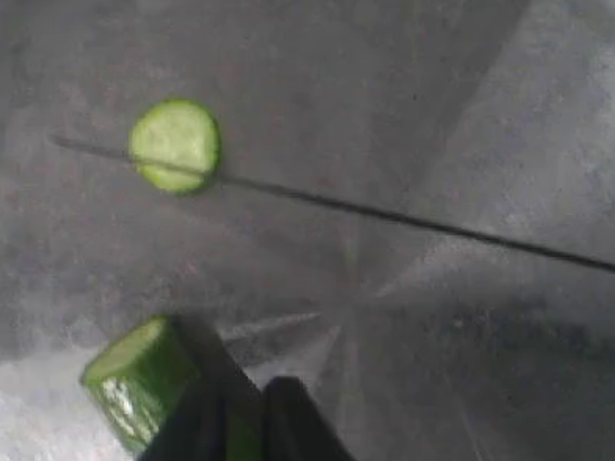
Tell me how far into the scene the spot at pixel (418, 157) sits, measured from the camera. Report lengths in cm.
20.9
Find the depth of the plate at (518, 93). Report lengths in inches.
8.4
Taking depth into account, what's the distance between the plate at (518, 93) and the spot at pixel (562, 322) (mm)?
61
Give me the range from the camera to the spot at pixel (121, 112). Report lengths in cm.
20.2
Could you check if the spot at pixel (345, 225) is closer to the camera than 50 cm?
yes
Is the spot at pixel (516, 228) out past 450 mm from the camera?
no
